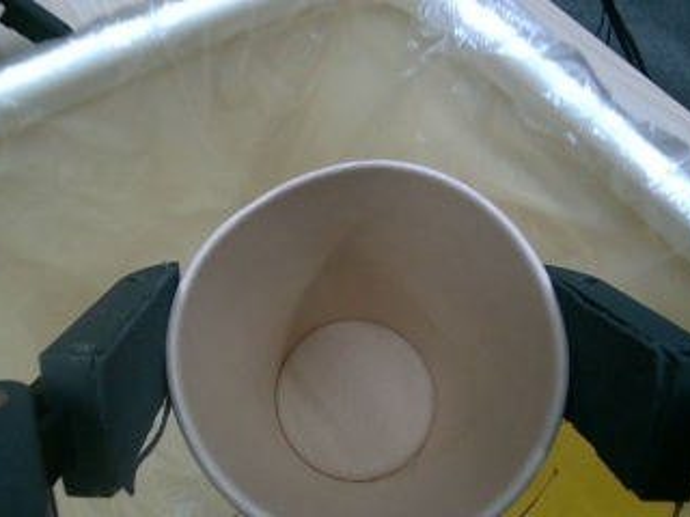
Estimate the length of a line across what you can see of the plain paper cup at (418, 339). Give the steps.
Physical size ~ 6.9 cm
Edges: (169, 339), (563, 339)
Apparent size = 563 - 169 = 394 px
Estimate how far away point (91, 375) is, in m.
0.062
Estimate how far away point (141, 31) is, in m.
0.105
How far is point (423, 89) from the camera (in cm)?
13.5
